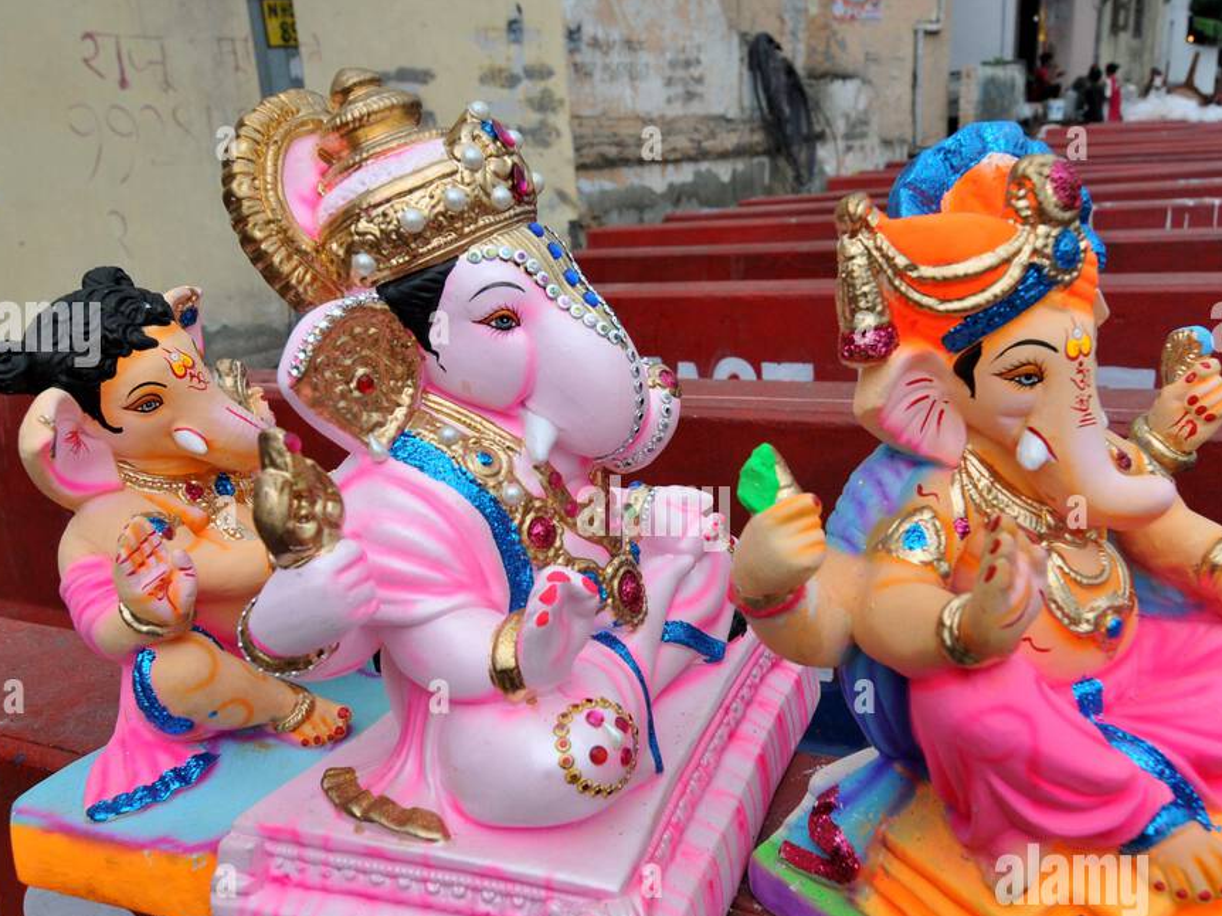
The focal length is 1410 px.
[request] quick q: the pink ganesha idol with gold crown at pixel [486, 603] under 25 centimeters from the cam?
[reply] No.
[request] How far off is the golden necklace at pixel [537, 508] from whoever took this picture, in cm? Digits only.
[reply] 57.2
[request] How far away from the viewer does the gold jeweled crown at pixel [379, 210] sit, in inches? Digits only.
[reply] 21.1
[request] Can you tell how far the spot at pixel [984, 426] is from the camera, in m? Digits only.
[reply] 0.529
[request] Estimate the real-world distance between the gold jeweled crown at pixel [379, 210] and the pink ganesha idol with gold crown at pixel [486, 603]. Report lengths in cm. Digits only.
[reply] 15.6
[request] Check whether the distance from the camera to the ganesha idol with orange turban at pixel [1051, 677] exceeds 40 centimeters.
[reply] Yes.
